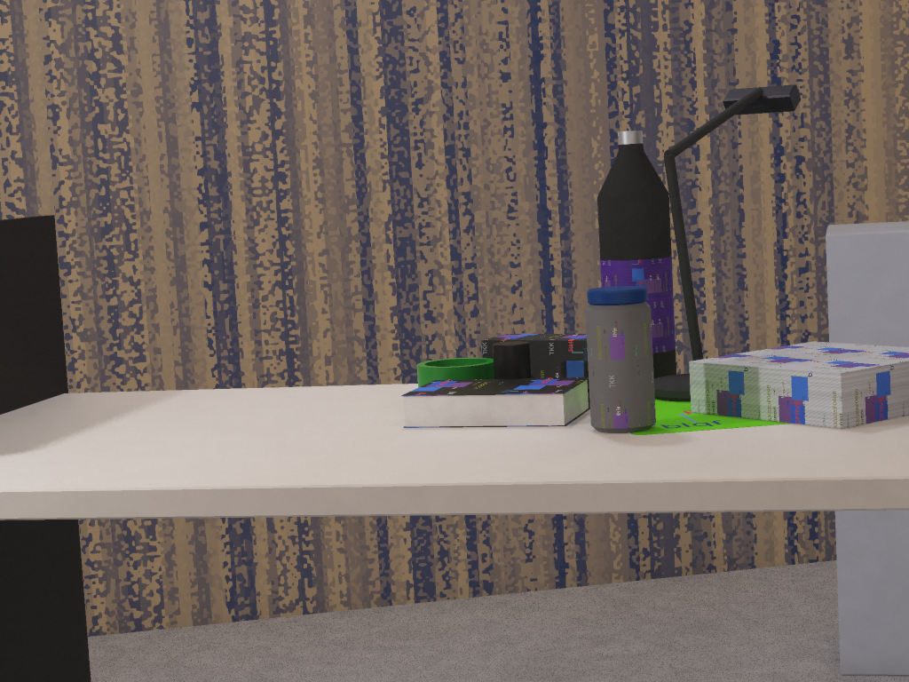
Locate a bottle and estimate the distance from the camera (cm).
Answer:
(639, 241), 217.1 cm

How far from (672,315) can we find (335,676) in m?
1.913

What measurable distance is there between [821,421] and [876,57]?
2966 mm

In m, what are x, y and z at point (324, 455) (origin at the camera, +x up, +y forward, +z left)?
(-0.116, 1.808, 0.131)

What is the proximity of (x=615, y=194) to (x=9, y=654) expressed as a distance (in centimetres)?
95.7

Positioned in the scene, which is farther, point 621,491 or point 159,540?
point 159,540

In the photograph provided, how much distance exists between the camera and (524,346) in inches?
81.10

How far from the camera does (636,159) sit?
2.184m

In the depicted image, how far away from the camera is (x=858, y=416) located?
1.806 m

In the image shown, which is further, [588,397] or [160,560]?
[160,560]

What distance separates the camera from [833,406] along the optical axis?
1798 millimetres

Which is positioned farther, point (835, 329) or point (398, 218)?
point (398, 218)

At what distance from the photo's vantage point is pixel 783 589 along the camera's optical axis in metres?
4.415

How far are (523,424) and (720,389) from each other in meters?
0.214

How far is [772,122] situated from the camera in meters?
4.541

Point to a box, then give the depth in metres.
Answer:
(805, 384), 1.824 metres

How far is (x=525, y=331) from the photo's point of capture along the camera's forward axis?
446.7cm

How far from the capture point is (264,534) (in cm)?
438.9

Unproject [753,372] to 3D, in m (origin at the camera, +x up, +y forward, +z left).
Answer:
(-0.033, 1.879, -0.313)
